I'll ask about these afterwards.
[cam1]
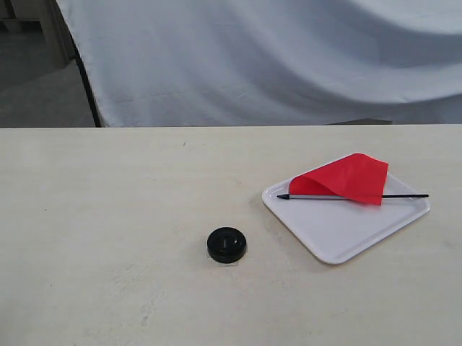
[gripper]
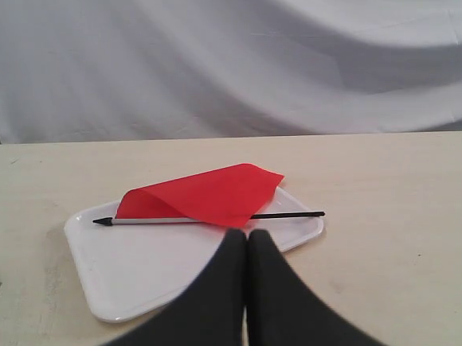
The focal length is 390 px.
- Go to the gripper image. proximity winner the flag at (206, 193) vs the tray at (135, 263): The tray
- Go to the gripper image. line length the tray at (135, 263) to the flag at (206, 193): 5.3 inches
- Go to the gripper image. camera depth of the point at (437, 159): 24.5 inches
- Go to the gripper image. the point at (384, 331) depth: 13.5 inches
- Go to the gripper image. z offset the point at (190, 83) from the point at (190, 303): 46.6 inches
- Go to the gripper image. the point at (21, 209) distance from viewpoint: 21.2 inches
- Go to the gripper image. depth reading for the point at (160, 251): 17.6 inches
